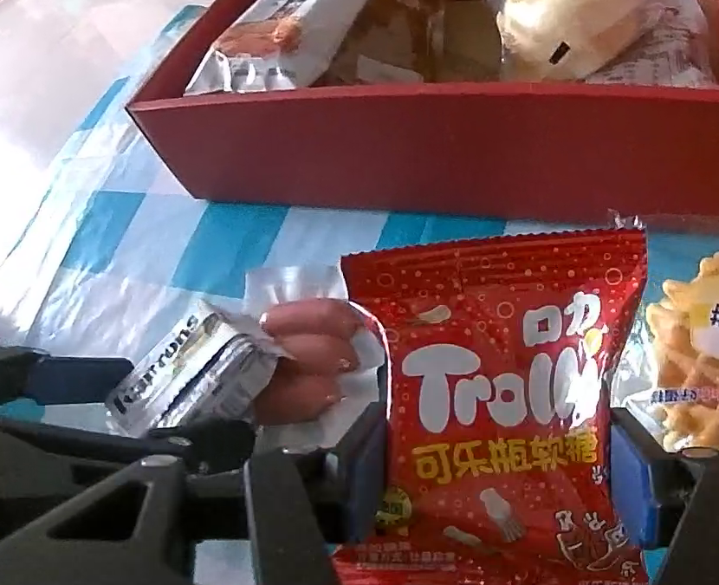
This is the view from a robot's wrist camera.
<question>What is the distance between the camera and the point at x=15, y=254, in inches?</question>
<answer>~16in</answer>
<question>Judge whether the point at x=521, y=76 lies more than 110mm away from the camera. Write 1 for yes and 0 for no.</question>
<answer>1</answer>
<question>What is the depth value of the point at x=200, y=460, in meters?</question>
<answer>~0.20m</answer>
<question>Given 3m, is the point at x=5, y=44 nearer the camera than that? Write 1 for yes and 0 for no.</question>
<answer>1</answer>
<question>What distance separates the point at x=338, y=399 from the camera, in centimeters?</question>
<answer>~24cm</answer>
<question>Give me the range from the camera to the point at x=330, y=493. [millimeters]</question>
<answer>~100mm</answer>
